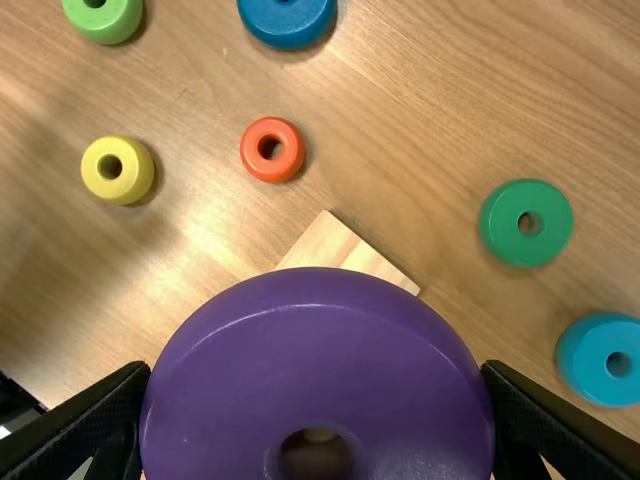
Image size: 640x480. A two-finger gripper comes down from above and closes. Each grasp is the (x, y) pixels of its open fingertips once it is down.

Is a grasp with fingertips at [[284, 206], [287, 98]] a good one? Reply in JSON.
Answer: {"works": true}

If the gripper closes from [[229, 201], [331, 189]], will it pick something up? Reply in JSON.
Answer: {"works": false, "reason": "slips"}

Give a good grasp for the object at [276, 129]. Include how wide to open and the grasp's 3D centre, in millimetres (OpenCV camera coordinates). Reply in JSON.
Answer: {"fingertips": [[240, 184], [309, 120]], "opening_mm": 65, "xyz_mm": [-27, -62, 271]}

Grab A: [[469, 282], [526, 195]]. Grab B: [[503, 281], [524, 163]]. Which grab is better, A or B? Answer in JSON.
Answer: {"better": "B", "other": "finger_hits_object"}

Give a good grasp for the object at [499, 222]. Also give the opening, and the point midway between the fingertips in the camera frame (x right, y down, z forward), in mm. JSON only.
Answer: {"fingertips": [[517, 281], [519, 164]], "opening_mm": 79, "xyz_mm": [139, -12, 262]}

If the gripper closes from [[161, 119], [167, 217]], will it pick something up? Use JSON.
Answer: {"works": false, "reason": "slips"}

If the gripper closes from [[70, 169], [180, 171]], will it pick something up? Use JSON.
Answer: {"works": true}

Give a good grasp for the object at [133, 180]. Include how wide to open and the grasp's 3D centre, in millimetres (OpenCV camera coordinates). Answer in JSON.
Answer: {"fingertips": [[115, 218], [134, 125]], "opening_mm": 69, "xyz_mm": [-136, -50, 278]}

